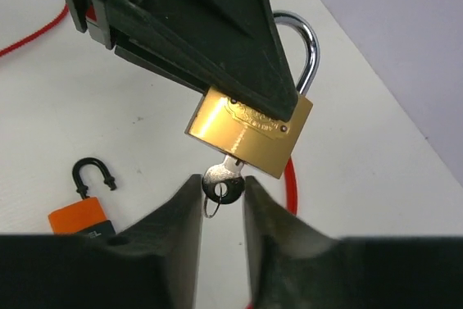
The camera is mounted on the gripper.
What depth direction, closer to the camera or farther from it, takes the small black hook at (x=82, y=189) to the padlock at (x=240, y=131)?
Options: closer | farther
closer
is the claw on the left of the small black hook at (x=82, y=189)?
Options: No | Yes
No
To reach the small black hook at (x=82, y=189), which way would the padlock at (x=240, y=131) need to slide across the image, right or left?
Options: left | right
left
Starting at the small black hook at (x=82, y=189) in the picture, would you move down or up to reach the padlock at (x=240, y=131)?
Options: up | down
up
